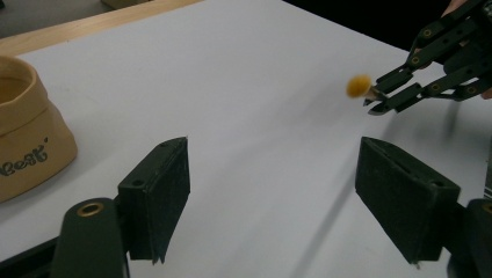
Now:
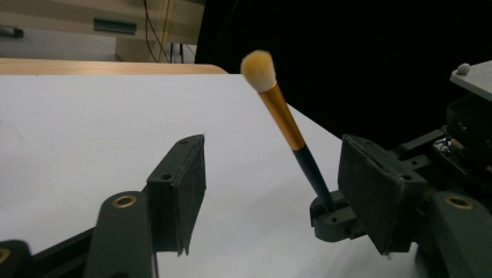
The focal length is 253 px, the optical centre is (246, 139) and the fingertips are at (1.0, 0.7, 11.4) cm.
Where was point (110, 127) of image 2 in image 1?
[154, 74]
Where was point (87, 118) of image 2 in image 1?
[131, 70]
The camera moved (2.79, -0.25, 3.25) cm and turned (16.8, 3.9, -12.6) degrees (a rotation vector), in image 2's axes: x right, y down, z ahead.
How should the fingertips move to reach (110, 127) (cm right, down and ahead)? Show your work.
In image 1: (154, 74)
Lens distortion: small
Without the rotation = (154, 74) rotated by (-16.8, -3.9, 12.6) degrees = (147, 128)
Disparity in x = 147 - 110 = 37 px
Pixels from centre = 147 - 246 = -99 px
Depth = (focal length × move right - pixels from centre × move ahead) / disparity = (253 × 2.79 - (-99) × 3.25) / 37 = (705.87 - (-321.75)) / 37 = 1027.62 / 37 = 27.8 cm
Right of the camera = (x - centre x) × depth / focal length = (110 - 246) × 27.8 / 253 = -14.9 cm
Down from the camera = (y - centre y) × depth / focal length = (127 - 139) × 27.8 / 253 = -1.3 cm
Offset = (right, down, depth) - fingertips = (-14.9, -1.3, 27.8) - (1.0, 0.7, 11.4) = (-15.9, -2.0, 16.4) cm
If I closed now, would that point be between the fingertips? no
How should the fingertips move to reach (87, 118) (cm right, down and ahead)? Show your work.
In image 1: (131, 70)
Lens distortion: small
Without the rotation = (131, 70) rotated by (-16.8, -3.9, 12.6) degrees = (126, 120)
Disparity in x = 126 - 87 = 39 px
Pixels from centre = 126 - 246 = -120 px
Depth = (focal length × move right - pixels from centre × move ahead) / disparity = (253 × 2.79 - (-120) × 3.25) / 39 = (705.87 - (-390)) / 39 = 1095.87 / 39 = 28.1 cm
Right of the camera ≈ -17.8 cm
Down from the camera ≈ -2.3 cm
Offset = (right, down, depth) - fingertips = (-17.8, -2.3, 28.1) - (1.0, 0.7, 11.4) = (-18.8, -3.0, 16.7) cm
If I closed now, would that point be between the fingertips? no
